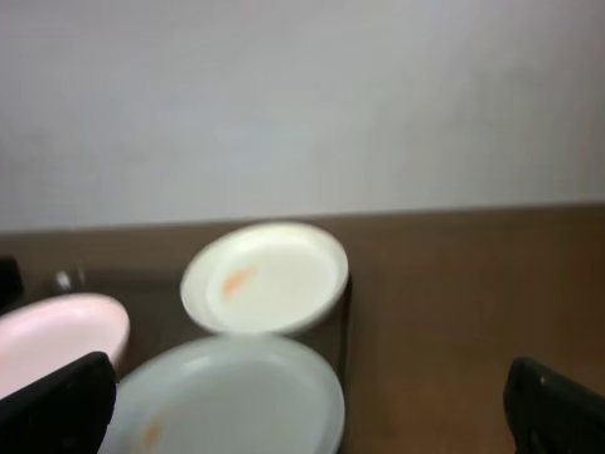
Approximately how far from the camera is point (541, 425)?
80mm

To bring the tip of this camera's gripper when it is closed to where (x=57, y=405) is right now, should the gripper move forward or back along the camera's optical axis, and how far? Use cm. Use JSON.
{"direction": "back", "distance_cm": 1.9}

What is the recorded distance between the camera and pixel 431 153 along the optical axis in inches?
23.07

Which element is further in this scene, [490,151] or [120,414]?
[490,151]

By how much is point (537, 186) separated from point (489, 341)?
0.320 meters

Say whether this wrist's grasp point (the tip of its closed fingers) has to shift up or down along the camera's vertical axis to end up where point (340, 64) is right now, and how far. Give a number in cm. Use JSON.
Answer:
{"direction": "up", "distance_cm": 25.4}

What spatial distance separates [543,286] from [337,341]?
23.0cm

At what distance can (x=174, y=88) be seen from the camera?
59.4cm

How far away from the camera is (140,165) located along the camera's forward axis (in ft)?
2.146

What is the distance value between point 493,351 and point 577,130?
0.366 metres

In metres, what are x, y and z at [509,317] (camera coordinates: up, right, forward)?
(-0.088, 0.202, 0.393)

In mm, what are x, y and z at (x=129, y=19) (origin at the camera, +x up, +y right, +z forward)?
(286, -239, 561)

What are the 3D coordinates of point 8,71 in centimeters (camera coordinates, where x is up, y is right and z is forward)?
(23.5, -44.4, 61.6)

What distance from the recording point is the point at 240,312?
0.440 m

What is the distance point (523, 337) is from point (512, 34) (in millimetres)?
374

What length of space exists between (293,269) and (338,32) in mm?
314

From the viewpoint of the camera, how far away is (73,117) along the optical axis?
634 mm

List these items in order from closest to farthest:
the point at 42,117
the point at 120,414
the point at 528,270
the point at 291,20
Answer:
the point at 120,414 < the point at 528,270 < the point at 291,20 < the point at 42,117

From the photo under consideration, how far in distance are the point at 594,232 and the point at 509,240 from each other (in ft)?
0.348

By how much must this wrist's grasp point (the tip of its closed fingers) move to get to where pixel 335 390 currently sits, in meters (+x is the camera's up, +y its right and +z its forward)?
(-0.090, 0.025, 0.217)

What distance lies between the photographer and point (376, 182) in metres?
0.616

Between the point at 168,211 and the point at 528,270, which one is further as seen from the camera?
the point at 168,211

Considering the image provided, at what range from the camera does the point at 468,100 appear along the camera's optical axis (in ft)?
1.798

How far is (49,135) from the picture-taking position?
0.652 meters

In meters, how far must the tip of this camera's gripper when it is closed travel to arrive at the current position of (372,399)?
0.261

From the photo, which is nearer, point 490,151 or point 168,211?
point 490,151

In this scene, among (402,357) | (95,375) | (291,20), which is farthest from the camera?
(291,20)
